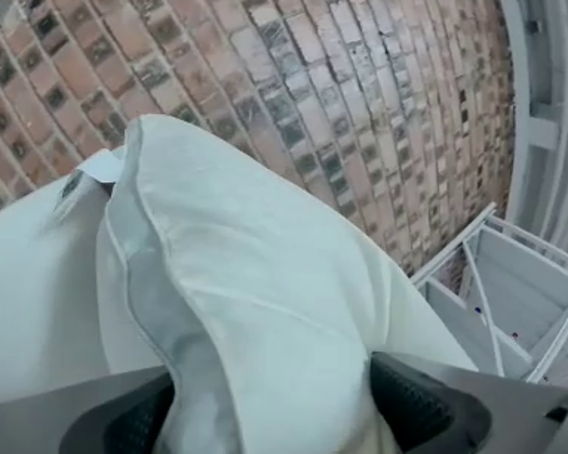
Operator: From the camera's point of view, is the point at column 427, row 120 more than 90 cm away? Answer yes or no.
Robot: no
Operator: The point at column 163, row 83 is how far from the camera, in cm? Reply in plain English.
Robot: The estimated depth of the point at column 163, row 83 from the camera is 36.0 cm.
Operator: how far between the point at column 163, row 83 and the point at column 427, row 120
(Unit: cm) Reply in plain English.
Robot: As the crow flies, the point at column 163, row 83 to the point at column 427, row 120 is 72.4 cm.
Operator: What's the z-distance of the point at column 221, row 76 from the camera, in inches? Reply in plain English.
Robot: The point at column 221, row 76 is at a depth of 15.5 in.
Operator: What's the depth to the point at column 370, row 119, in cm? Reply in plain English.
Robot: From the viewpoint of this photo, the point at column 370, row 119 is 54.1 cm away.
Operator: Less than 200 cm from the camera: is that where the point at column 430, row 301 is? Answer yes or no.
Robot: yes
